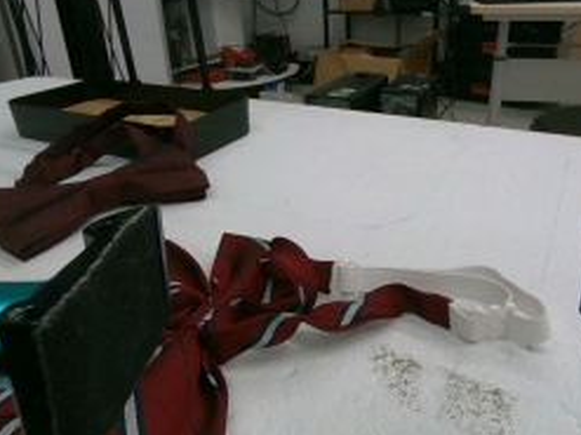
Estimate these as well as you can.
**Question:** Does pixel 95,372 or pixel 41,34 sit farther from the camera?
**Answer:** pixel 41,34

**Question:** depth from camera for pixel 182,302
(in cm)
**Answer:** approximately 20.9 centimeters

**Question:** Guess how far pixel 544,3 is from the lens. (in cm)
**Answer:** approximately 126.6 centimeters

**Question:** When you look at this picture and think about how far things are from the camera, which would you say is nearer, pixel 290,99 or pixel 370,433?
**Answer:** pixel 370,433

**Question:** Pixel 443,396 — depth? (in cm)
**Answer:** approximately 16.9 centimeters

